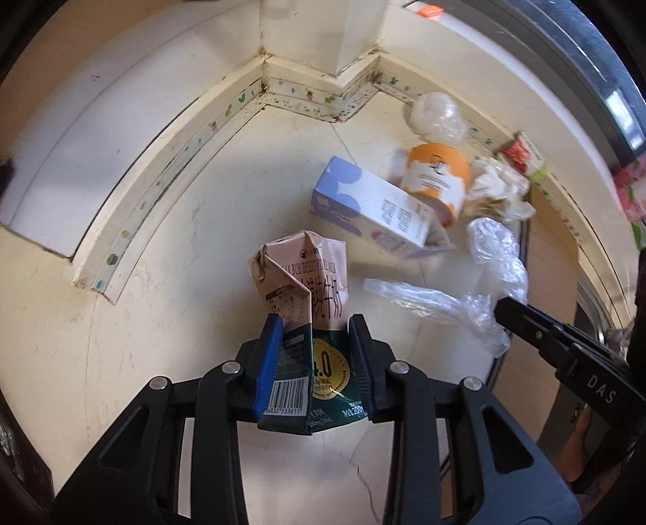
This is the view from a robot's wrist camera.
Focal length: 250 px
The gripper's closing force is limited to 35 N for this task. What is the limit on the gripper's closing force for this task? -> 35 N
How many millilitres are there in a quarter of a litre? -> There are 250 millilitres in a quarter of a litre.
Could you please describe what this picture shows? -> A black two-jawed gripper is positioned around a crumpled pink and dark green package on a pale surface, with a box, an orange and white container and clear plastic wrapping nearby.
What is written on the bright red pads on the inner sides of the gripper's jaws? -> The pads are blue, not red.
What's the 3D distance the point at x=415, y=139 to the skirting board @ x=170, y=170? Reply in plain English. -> approx 237 mm
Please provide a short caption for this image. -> Gripper holding a crumpled package above a countertop
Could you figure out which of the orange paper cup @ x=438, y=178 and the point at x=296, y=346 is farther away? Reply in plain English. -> That's the orange paper cup @ x=438, y=178.
